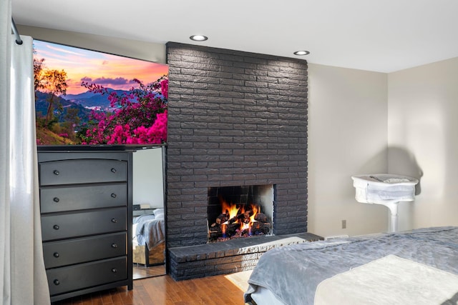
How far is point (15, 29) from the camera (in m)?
2.340
